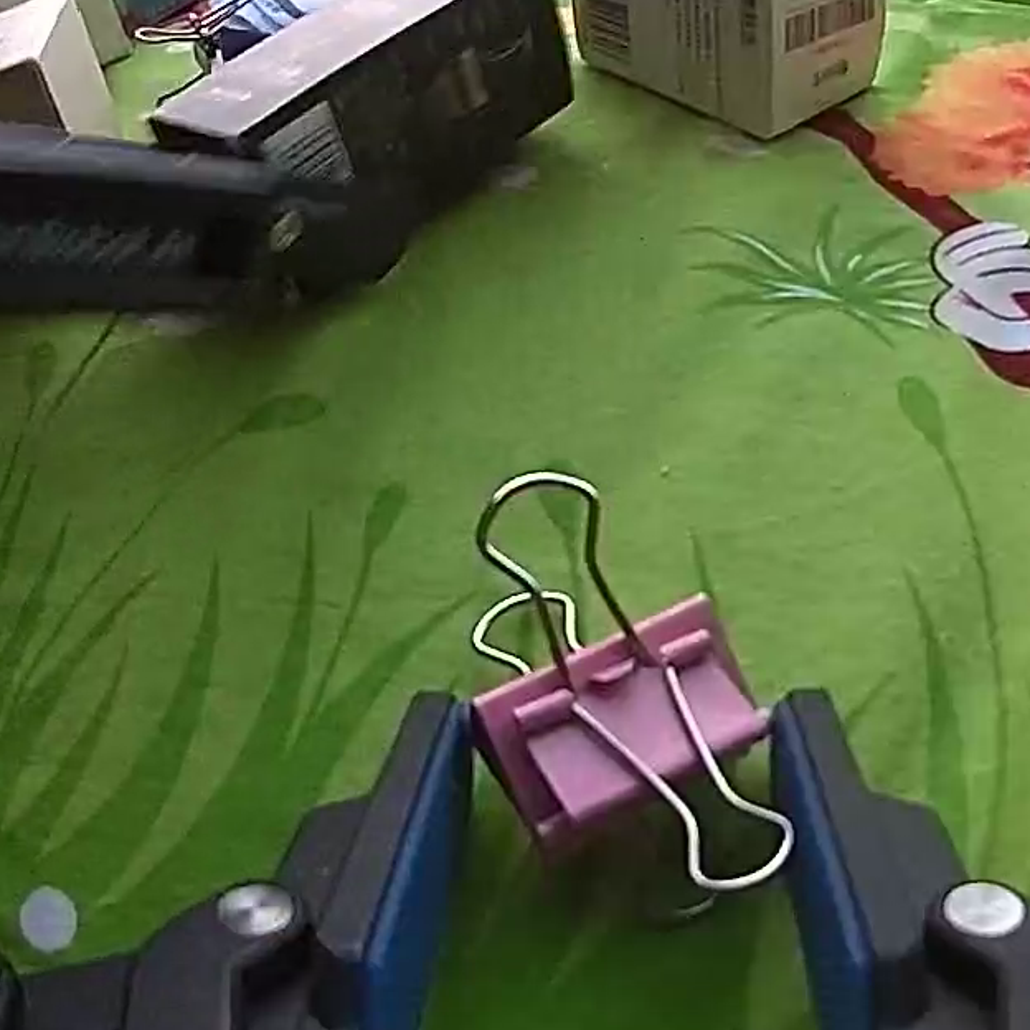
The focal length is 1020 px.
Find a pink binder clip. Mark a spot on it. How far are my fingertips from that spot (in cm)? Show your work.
Where the fingertips would meet: at (631, 737), depth: about 12.9 cm
Pink binder clip: at (603, 727), depth: about 11.1 cm
Ahead = object depth - fingertip depth = 11.1 - 12.9 = -1.8 cm
Right of the fingertips: about -0.3 cm
Down from the fingertips: about -0.6 cm
Distance = sqrt(ahead^2 + right^2 + down^2) = sqrt((-1.8)^2 + (-0.3)^2 + (-0.6)^2) = 1.9 cm
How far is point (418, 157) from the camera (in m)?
0.20
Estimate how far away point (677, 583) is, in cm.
14.7
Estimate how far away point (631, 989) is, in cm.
11.0
